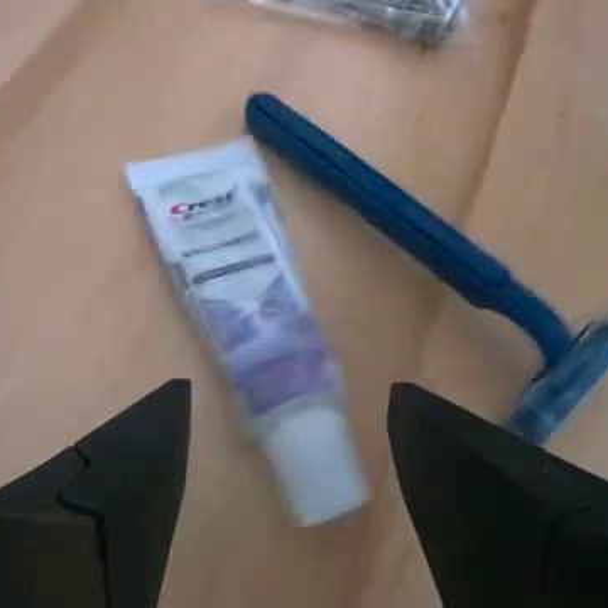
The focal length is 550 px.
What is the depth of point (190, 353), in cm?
12.9
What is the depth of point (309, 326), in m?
0.114
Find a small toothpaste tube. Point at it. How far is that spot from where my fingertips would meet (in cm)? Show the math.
Where the fingertips would meet: pixel (302, 400), depth ≈ 10.9 cm
Small toothpaste tube: pixel (203, 191), depth ≈ 13.8 cm
Forward = object depth - fingertip depth = 13.8 - 10.9 = 2.9 cm
Right of the fingertips ≈ -2.2 cm
Down from the fingertips ≈ -4.8 cm
Distance = sqrt(forward^2 + right^2 + down^2) = sqrt(2.9^2 + (-2.2)^2 + (-4.8)^2) = 6.0 cm
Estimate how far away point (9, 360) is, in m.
0.124
